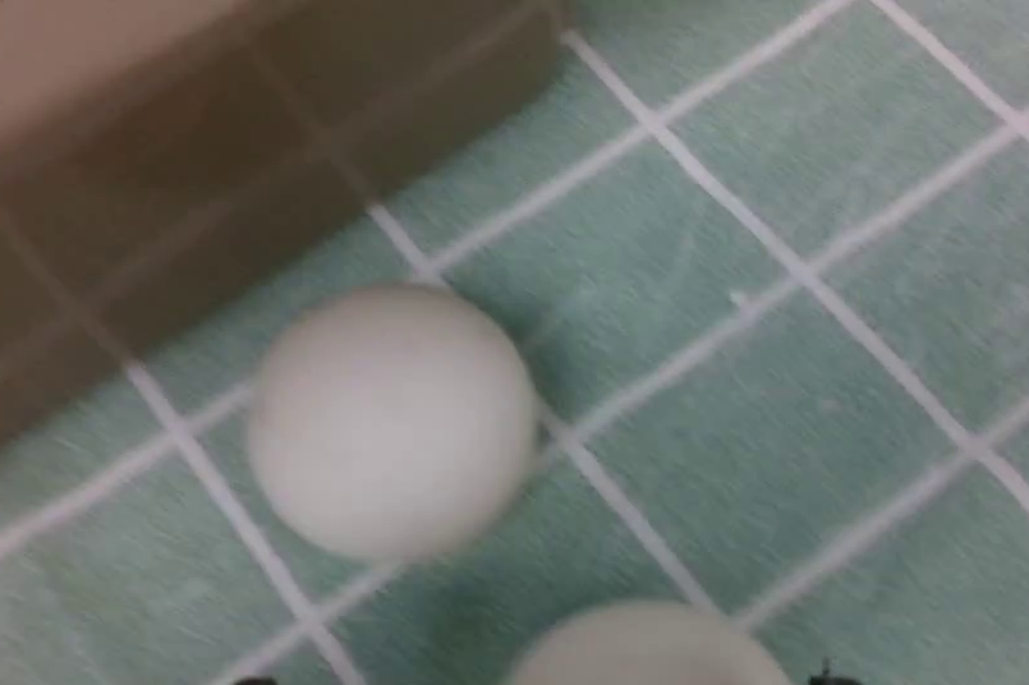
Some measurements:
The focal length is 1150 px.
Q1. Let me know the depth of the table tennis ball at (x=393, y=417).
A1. Its depth is about 5.9 in.

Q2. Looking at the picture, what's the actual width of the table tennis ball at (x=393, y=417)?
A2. Something like 1.6 in.

